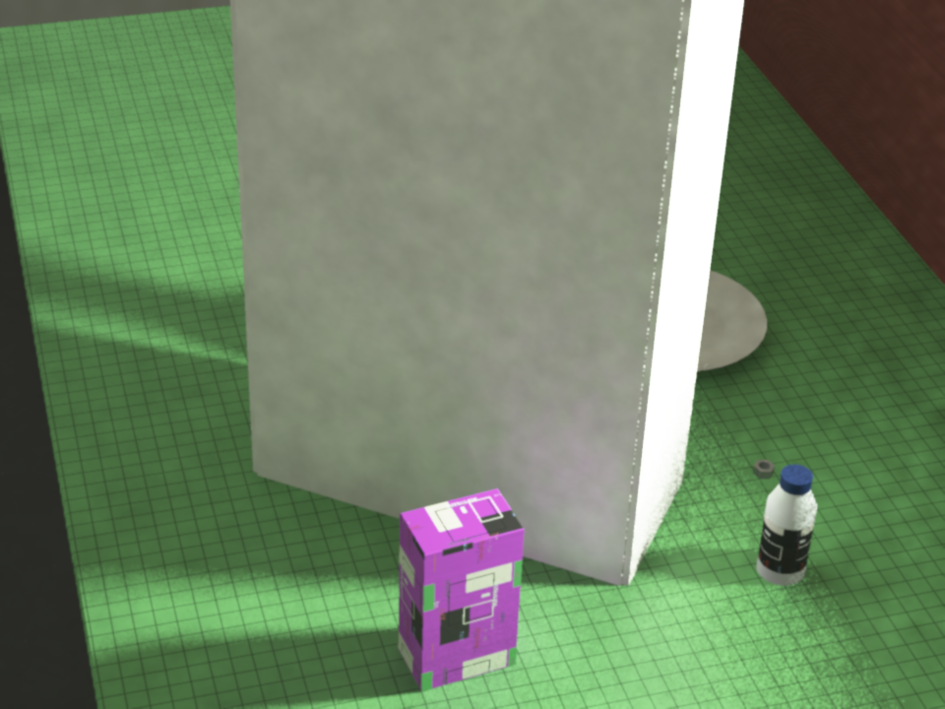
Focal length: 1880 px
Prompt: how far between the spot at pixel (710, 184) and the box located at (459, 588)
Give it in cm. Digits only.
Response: 43

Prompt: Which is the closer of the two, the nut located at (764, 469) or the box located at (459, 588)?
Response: box

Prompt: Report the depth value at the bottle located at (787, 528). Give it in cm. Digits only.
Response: 178

